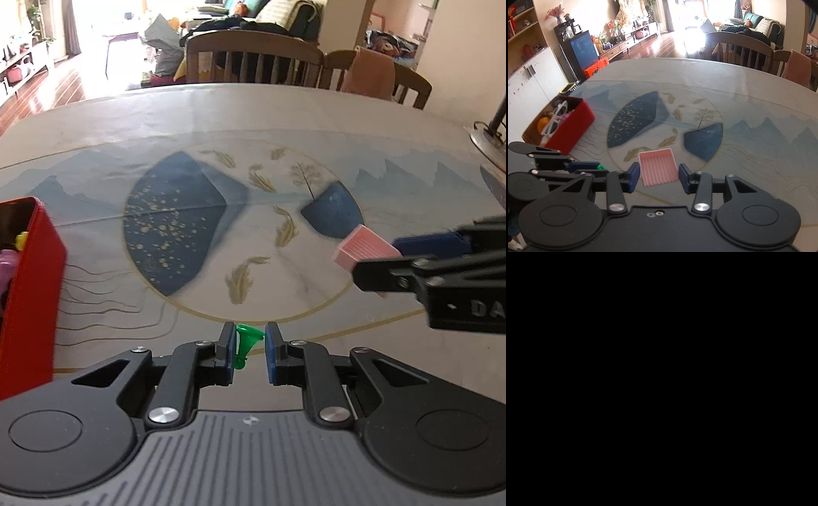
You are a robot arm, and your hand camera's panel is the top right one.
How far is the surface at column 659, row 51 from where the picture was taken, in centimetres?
Roughly 266.4 centimetres
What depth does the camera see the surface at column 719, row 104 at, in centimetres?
Roughly 30.3 centimetres
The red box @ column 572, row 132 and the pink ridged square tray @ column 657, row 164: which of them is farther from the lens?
The red box
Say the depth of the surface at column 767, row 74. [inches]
Roughly 14.3 inches
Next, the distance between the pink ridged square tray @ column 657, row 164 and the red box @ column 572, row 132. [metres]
Roughly 0.241 metres
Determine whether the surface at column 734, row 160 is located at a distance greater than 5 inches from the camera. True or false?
True
